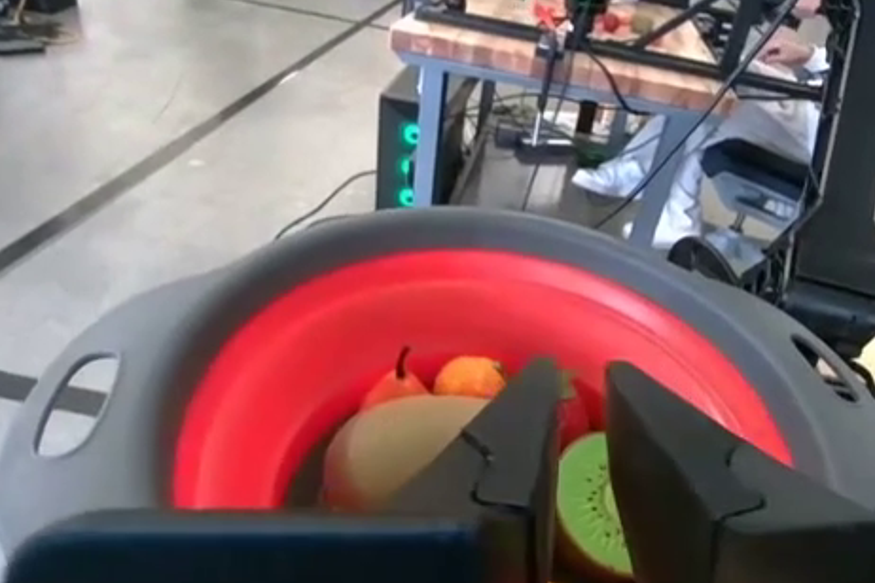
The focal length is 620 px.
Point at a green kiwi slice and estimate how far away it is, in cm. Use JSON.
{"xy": [588, 513], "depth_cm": 19.8}
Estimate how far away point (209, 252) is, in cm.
194.8
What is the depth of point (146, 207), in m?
2.097
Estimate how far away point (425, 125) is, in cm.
146.9
